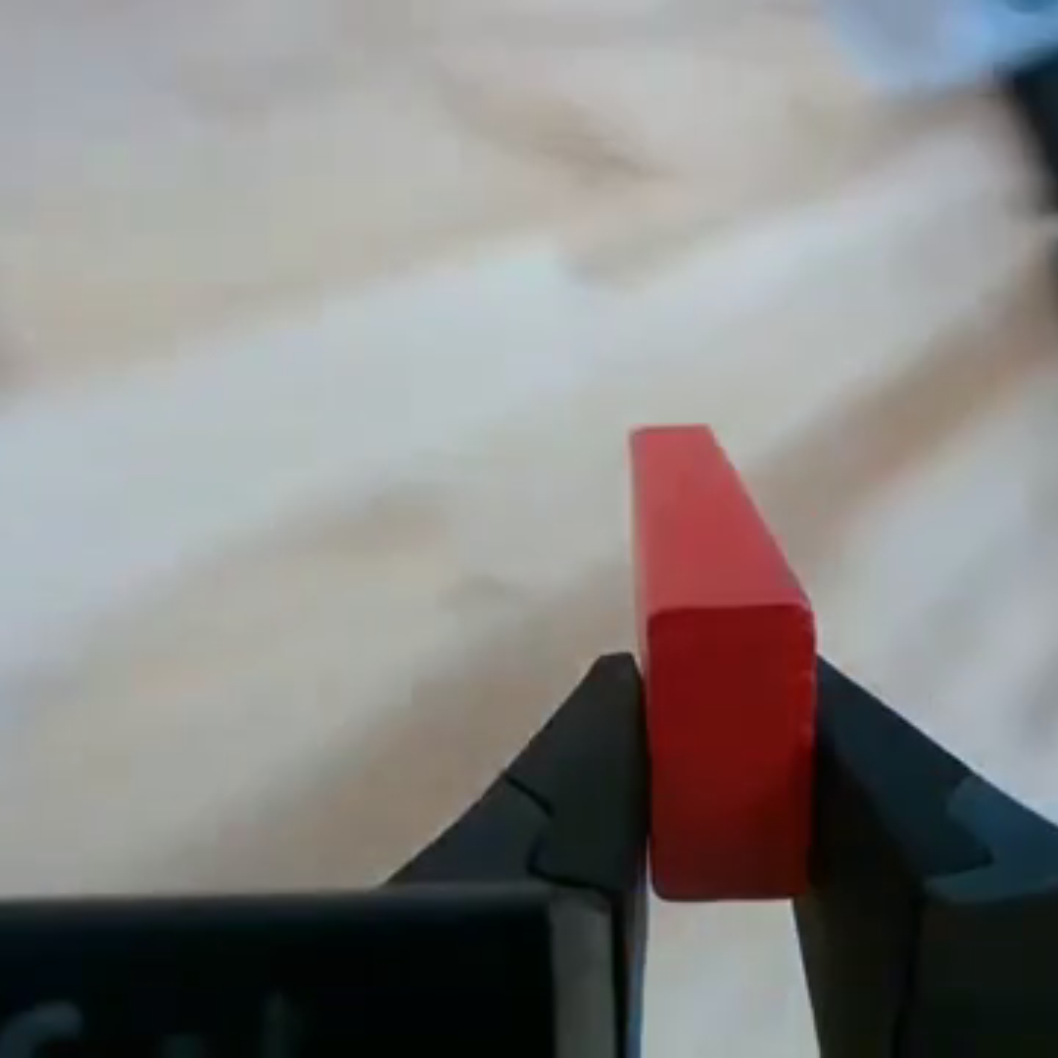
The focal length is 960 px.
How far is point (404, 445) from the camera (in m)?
0.234
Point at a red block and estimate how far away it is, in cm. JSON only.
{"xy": [721, 692], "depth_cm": 8.4}
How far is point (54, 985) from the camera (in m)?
0.036
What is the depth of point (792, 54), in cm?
36.5
